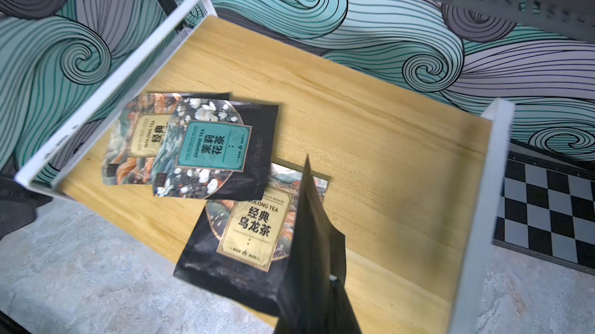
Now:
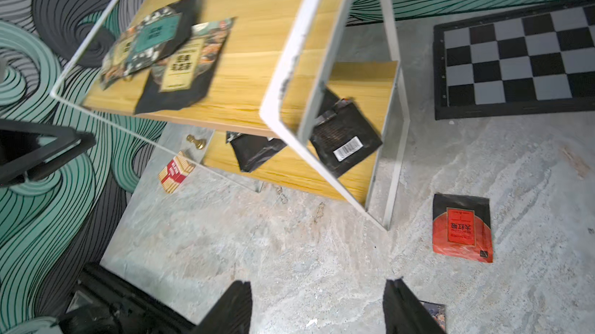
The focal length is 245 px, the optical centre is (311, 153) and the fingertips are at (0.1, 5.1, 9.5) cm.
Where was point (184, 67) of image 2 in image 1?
[260, 230]
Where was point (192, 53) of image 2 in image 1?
[272, 213]
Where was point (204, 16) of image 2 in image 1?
[280, 145]
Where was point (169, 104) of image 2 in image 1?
[236, 285]
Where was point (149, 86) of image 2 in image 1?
[201, 232]
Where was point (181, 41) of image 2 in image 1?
[256, 184]
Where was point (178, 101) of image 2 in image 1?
[253, 289]
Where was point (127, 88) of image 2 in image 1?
[154, 206]
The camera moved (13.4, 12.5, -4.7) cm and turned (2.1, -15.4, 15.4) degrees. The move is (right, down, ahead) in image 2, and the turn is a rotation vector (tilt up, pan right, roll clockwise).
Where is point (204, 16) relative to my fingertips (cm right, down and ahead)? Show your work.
Match in image 1: (280, 145)
Lens distortion: small
Corrected for the turn = (280, 145) rotated by (-2.1, 15.4, -15.4) degrees = (346, 154)
Disparity in x = 346 − 204 = 142 px
Pixels from centre = 346 − 311 = 35 px
Depth = (focal length × move right − pixels from centre × move ahead) ÷ disparity = (245 × 13.4 − 35 × (-4.7)) ÷ 142 = (3283 − (-164.5)) ÷ 142 = 3447.5 ÷ 142 = 24.3 cm
Right of the camera ≈ -10.7 cm
Down from the camera ≈ -12.7 cm
Offset = (right, down, depth) − fingertips = (-10.7, -12.7, 24.3) − (0.1, 5.1, 9.5) = (-10.8, -17.8, 14.8) cm
Is that point where the fingertips would close? no
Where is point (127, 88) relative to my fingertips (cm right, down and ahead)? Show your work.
Match in image 1: (154, 206)
Lens distortion: small
Corrected for the turn = (154, 206) rotated by (-2.1, 15.4, -15.4) degrees = (251, 237)
Disparity in y = 237 − 88 = 149 px
Pixels from centre = 237 − 153 = 84 px
Depth = (focal length × move down − pixels from centre × move ahead) ÷ disparity = (245 × 12.5 − 84 × (-4.7)) ÷ 149 = (3062.5 − (-394.8)) ÷ 149 = 3457.3 ÷ 149 = 23.2 cm
Right of the camera ≈ -17.6 cm
Down from the camera ≈ -5.8 cm
Offset = (right, down, depth) − fingertips = (-17.6, -5.8, 23.2) − (0.1, 5.1, 9.5) = (-17.7, -10.9, 13.7) cm
Is that point where the fingertips would close? no
